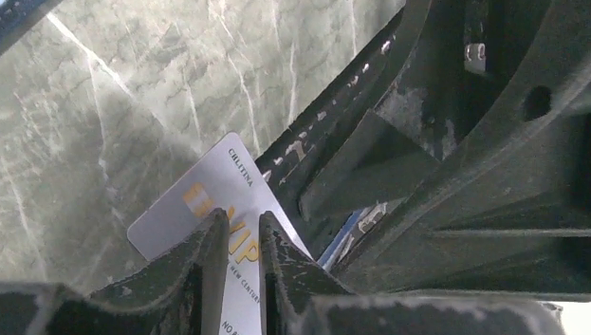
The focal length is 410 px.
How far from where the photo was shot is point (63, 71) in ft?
0.346

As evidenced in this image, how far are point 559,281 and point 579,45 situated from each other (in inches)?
2.87

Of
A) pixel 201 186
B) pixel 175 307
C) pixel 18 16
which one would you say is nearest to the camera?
pixel 175 307

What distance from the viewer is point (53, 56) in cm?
10.3

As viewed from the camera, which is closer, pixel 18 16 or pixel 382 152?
pixel 18 16

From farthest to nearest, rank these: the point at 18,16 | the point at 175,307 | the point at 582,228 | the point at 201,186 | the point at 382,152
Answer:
1. the point at 382,152
2. the point at 201,186
3. the point at 582,228
4. the point at 18,16
5. the point at 175,307

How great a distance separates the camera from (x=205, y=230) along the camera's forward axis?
11.7cm

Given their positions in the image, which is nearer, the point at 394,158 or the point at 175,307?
the point at 175,307

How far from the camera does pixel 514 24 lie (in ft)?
0.460

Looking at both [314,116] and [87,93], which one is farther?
[314,116]

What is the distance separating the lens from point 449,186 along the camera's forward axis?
0.117 metres

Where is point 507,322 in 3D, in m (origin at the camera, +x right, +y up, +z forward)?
(0.017, -0.012, 0.034)

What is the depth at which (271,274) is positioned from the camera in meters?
0.087

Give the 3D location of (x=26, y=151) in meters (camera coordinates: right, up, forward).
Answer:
(-0.071, 0.004, 0.101)

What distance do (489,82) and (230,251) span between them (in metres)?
0.117

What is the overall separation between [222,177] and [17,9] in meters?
0.082

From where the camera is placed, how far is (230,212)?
15.4 centimetres

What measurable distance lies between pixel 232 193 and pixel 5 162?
7.6 cm

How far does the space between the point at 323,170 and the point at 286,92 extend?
0.036 meters

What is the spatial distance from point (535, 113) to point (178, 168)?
104 mm

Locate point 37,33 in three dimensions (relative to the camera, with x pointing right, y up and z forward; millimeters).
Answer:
(-67, 35, 100)

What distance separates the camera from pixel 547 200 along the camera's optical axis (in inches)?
5.05

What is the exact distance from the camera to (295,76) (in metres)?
0.172
